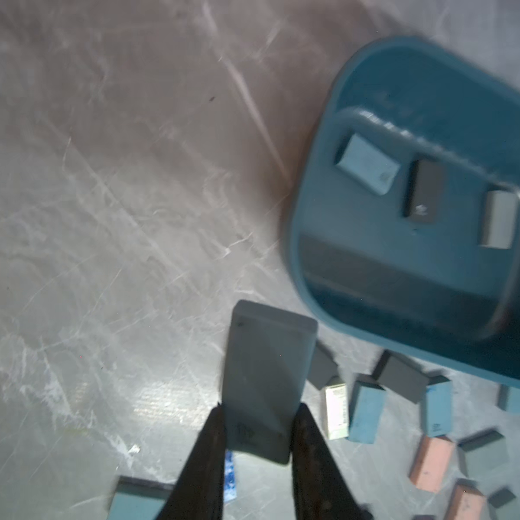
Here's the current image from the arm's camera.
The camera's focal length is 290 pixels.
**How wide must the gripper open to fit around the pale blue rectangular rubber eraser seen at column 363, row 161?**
That'd be about 28 millimeters.

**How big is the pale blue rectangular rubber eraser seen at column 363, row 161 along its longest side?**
Estimated 45 millimeters.

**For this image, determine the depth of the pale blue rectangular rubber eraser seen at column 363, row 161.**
Around 220 millimeters.

